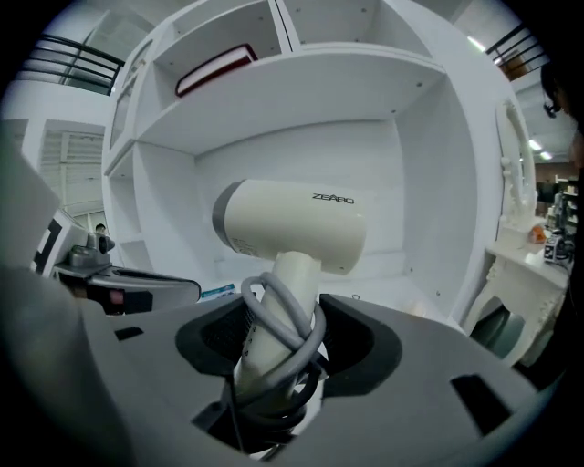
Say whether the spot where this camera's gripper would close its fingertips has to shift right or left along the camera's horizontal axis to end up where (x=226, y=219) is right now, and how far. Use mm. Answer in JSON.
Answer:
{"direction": "left", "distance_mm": 41}

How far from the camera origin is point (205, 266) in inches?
18.04

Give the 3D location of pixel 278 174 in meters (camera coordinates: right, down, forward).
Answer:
(-0.039, -0.175, 0.416)

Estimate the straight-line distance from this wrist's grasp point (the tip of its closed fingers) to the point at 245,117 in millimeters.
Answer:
395

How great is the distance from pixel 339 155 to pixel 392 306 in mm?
444

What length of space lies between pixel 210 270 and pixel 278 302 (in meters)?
0.523

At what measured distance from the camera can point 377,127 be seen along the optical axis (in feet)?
1.073

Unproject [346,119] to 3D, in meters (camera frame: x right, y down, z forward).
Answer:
(0.167, -0.333, 0.335)

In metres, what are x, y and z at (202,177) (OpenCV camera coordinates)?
(-0.335, -0.199, 0.448)

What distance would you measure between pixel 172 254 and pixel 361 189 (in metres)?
0.600

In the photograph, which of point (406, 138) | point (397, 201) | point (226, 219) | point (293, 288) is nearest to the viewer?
point (293, 288)

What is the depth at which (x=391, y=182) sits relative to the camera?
0.359 metres

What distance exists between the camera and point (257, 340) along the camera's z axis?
6.6 cm

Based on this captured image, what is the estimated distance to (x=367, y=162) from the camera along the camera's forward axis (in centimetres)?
36.2

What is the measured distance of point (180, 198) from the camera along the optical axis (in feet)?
1.206

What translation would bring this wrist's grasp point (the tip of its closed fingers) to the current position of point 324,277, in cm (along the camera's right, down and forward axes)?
(11.7, 10.5, 32.8)

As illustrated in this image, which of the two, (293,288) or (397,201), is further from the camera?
(397,201)

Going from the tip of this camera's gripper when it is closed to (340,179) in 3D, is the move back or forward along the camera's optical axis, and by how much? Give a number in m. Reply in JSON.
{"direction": "forward", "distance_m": 0.281}

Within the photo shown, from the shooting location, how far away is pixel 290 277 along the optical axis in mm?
79

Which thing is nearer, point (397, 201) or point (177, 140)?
point (177, 140)

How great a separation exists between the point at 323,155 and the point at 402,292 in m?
0.465

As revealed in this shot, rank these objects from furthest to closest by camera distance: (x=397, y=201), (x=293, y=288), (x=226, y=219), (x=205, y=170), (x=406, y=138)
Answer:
(x=205, y=170) → (x=397, y=201) → (x=406, y=138) → (x=226, y=219) → (x=293, y=288)

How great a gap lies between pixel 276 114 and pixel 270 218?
35.3cm

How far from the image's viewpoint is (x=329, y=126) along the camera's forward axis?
35.6cm

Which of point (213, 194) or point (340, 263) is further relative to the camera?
point (213, 194)

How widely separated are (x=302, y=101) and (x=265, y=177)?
24.3cm

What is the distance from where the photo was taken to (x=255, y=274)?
480 millimetres
